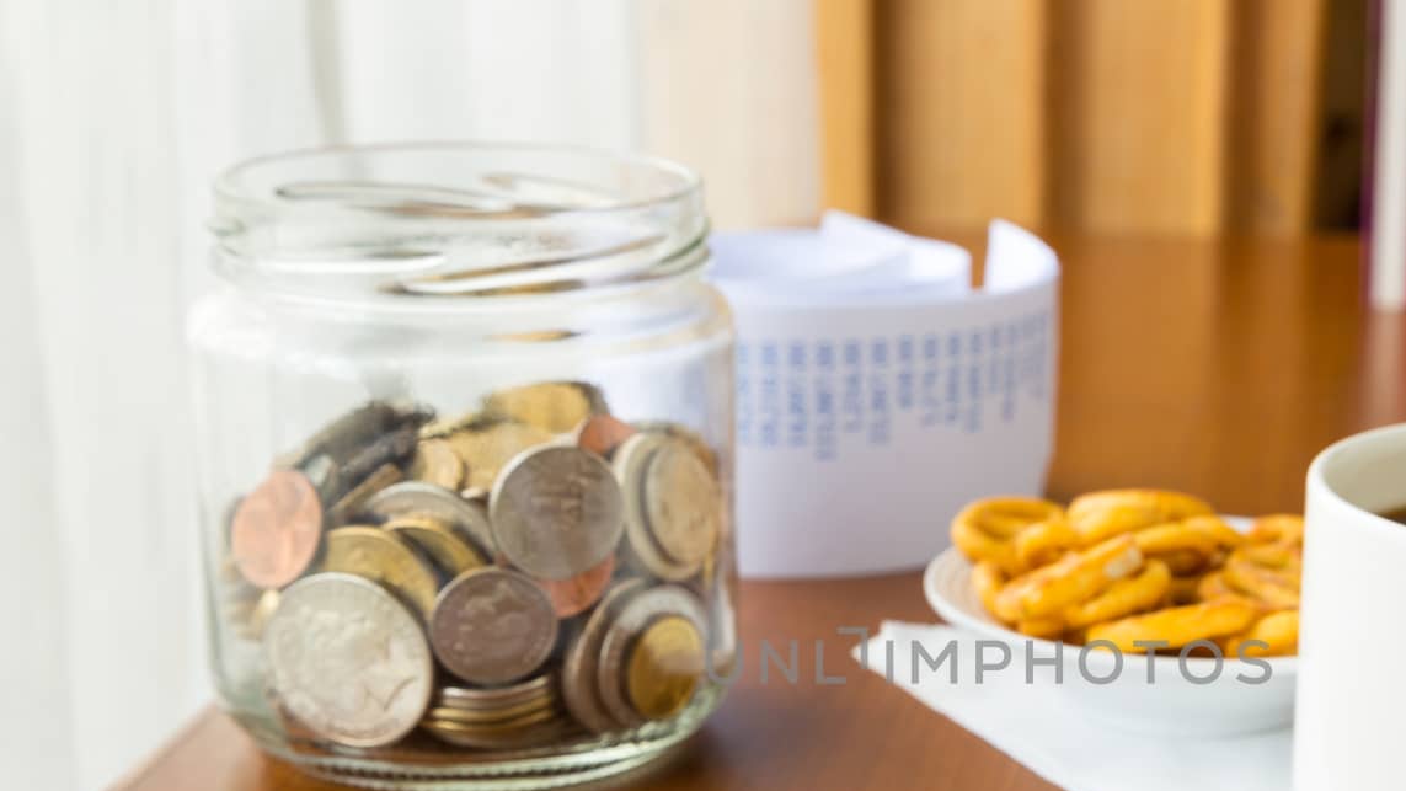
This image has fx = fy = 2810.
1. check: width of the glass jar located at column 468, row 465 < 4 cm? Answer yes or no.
no
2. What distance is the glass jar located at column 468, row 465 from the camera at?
41.9 cm
